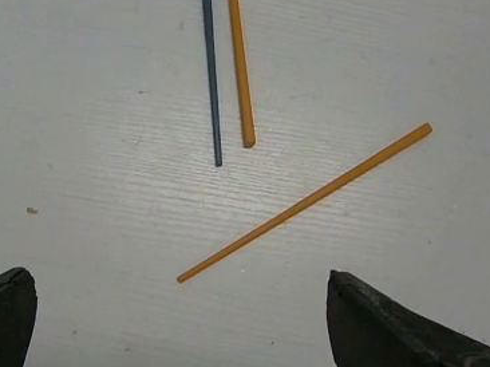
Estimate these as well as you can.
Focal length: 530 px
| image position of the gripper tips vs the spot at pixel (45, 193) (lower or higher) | lower |
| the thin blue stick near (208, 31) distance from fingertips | 23.6 centimeters |
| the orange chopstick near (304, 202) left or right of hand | right |
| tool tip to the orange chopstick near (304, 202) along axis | 13.8 centimeters |
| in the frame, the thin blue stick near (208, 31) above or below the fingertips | above |
